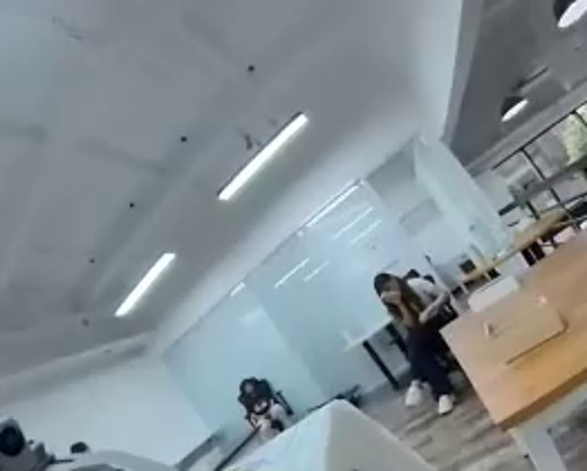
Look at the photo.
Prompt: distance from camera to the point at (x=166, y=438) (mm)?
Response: About 4183 millimetres from the camera.

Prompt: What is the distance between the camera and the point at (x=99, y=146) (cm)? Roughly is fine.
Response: 320 centimetres or so.

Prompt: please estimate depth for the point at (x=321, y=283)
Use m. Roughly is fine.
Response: Looks like 4.31 metres.

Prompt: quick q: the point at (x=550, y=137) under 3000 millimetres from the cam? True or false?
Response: False.

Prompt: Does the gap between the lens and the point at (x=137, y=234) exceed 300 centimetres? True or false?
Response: True.

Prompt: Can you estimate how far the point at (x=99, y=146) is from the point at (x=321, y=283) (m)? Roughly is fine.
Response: It comes to 2.91 metres.

